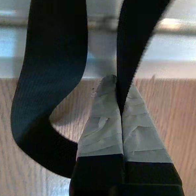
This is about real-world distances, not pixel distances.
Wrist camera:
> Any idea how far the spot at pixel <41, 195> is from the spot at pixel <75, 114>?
Somewhere around 10.7 cm.
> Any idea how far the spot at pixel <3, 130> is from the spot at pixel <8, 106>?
Somewhere around 2.6 cm.
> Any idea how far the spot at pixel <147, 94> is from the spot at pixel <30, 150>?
Somewhere around 12.9 cm.
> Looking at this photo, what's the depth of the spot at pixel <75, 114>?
Roughly 20.4 cm.
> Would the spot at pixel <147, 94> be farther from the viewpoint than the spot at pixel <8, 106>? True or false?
true
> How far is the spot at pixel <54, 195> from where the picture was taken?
24.0 cm.
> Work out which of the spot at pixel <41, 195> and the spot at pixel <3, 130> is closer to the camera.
The spot at pixel <3, 130>.
